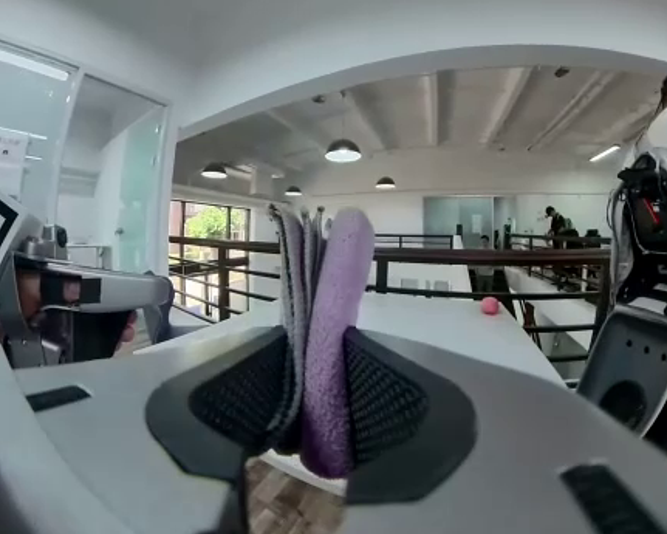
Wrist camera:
estimated depth of pixel column 440, row 206	6.14 m
pixel column 478, row 189 depth estimate	5.43 m
pixel column 466, row 155 distance from lens	5.42 m
farther one between pixel column 468, row 335 and pixel column 149, row 201	Pixel column 149, row 201
lens-to-pixel column 514, row 192 distance	5.04 m
measured depth of pixel column 333, row 257	0.11 m
